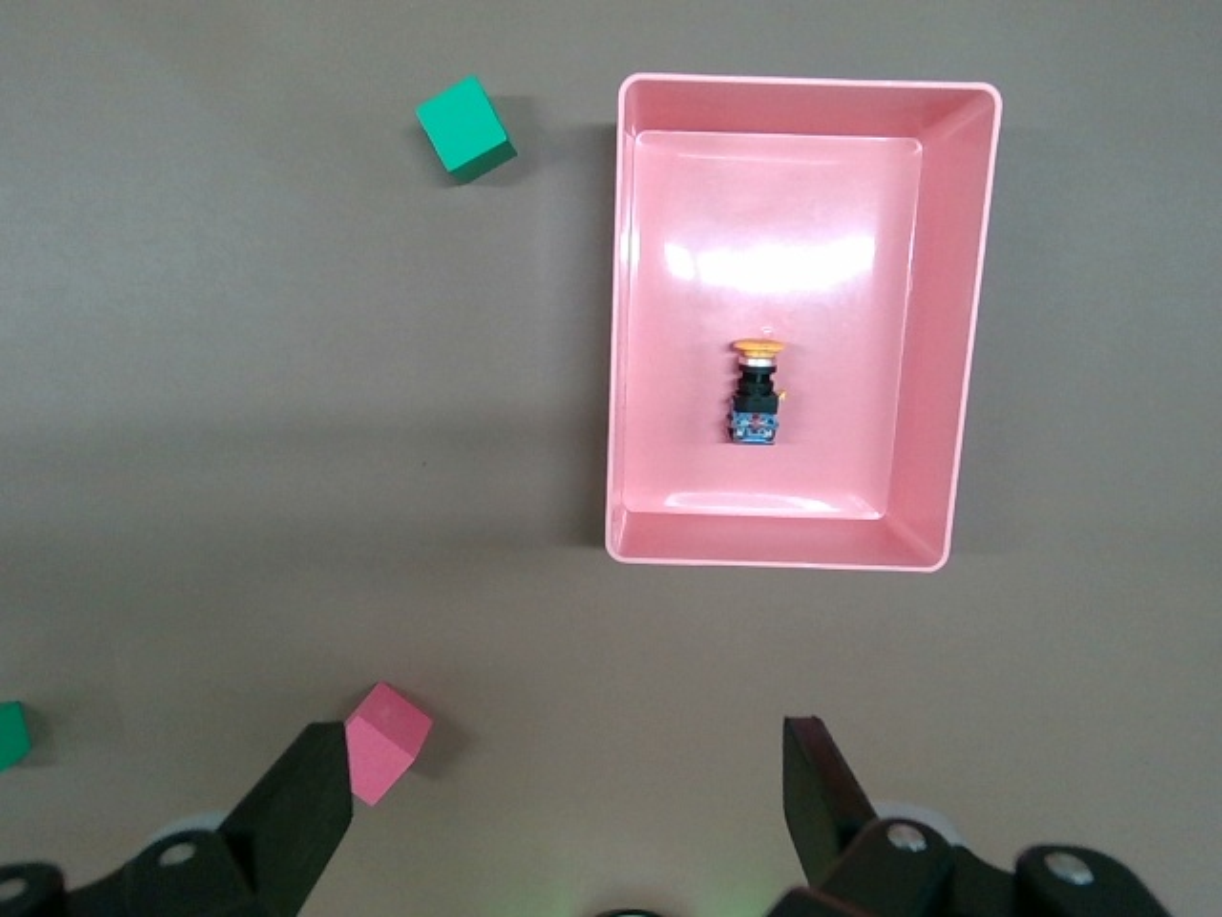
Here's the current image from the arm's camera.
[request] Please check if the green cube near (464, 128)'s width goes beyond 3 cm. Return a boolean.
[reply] true
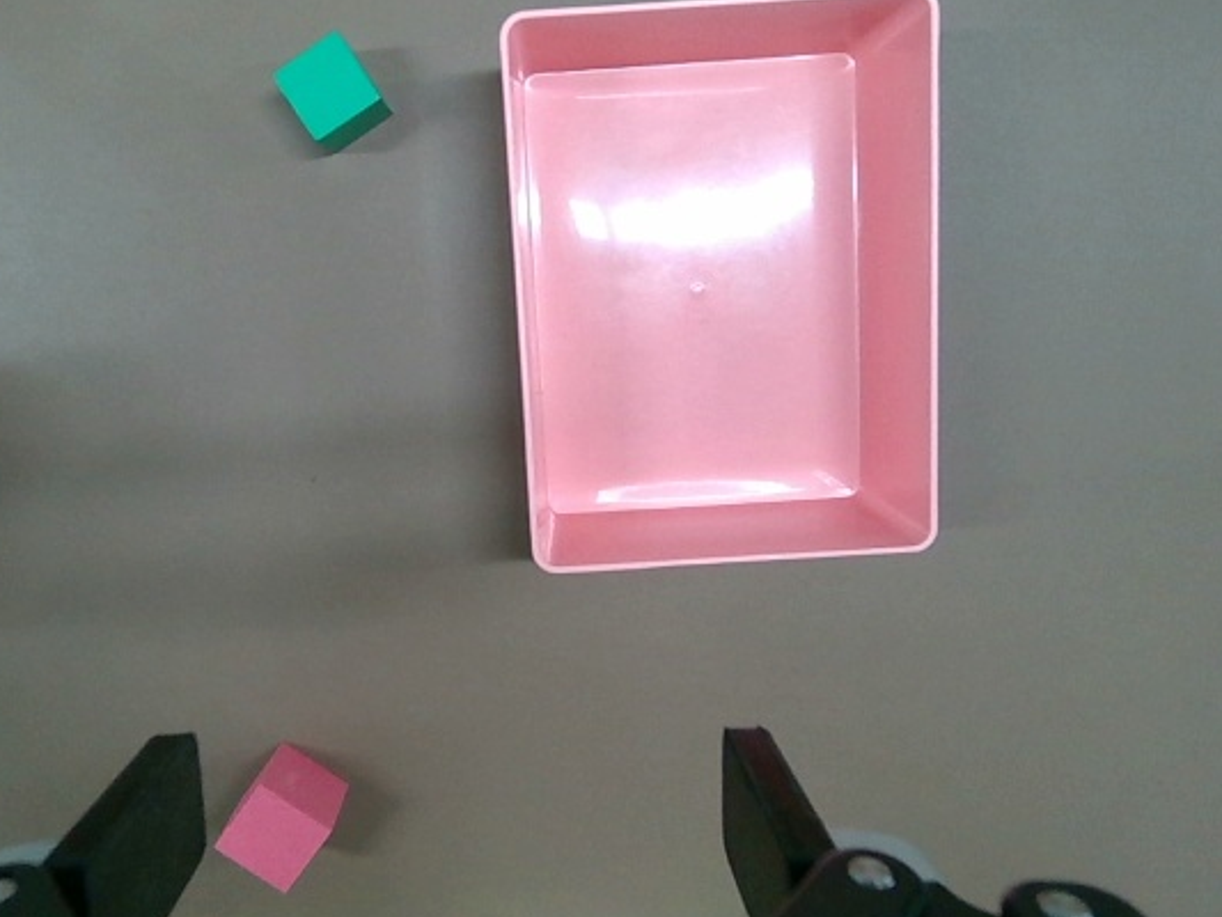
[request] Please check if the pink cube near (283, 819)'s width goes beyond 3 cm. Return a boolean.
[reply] true
